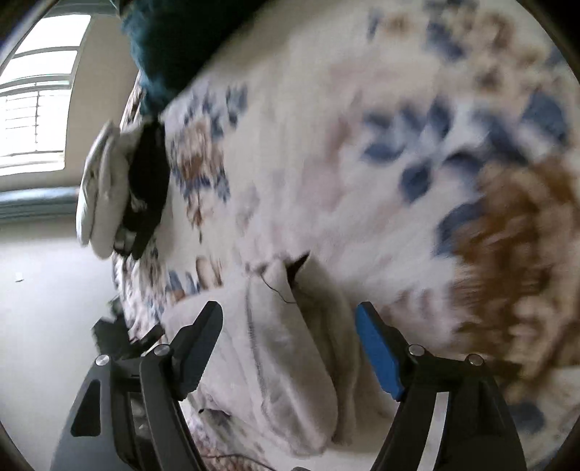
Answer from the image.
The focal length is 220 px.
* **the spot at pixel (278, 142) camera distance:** 19 cm
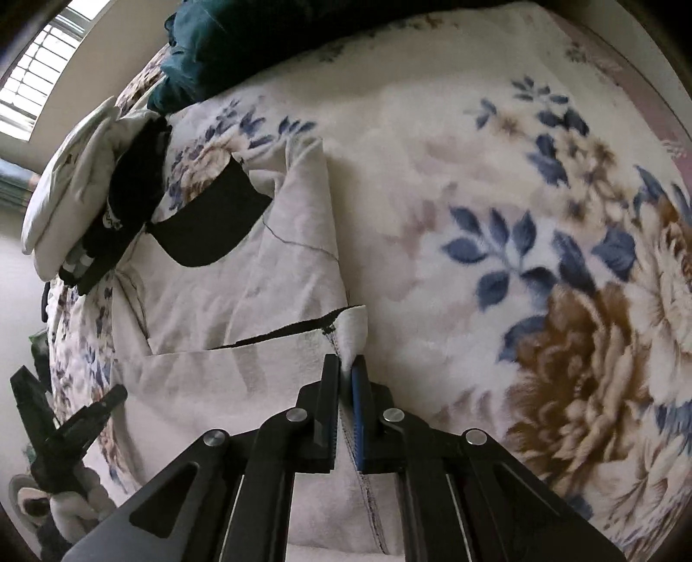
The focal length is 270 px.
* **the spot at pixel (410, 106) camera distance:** 19 cm
